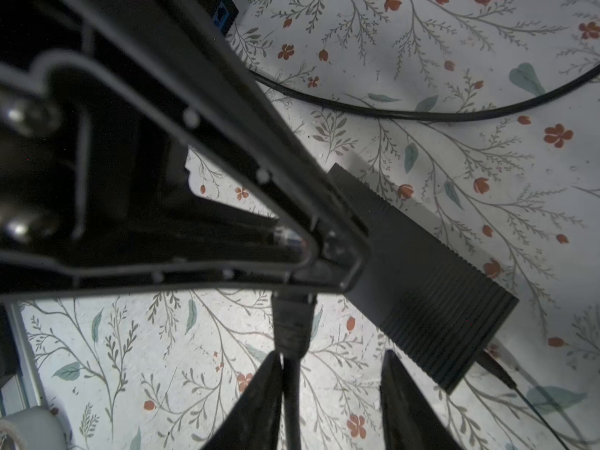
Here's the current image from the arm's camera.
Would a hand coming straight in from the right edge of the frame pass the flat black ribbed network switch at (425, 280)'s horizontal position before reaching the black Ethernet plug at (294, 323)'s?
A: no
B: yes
B
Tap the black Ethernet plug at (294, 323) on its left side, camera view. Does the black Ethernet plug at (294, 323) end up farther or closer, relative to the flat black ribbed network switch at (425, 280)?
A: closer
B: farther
A
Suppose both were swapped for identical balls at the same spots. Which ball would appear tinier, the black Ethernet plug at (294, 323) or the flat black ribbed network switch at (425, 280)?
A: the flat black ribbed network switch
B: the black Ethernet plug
A
